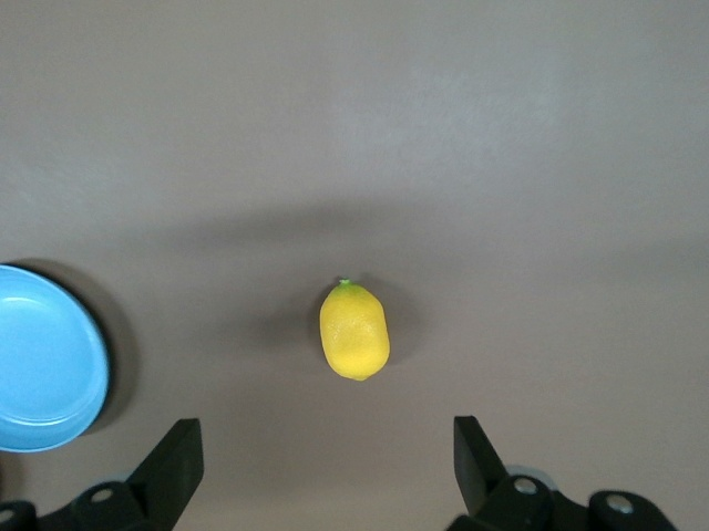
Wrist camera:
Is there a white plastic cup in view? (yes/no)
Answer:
no
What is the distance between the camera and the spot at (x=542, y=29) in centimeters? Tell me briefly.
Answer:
35.7 cm, roughly.
